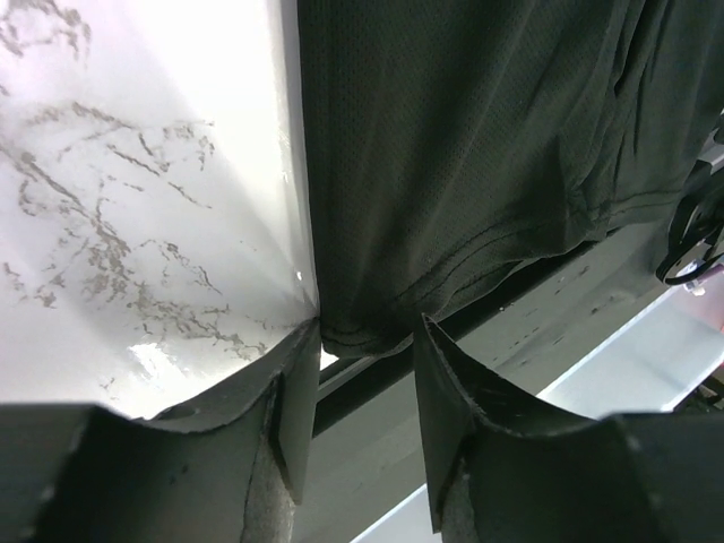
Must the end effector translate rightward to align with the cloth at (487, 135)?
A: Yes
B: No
A
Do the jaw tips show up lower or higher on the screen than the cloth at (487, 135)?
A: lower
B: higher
A
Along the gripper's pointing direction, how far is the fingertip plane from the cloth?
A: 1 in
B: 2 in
B
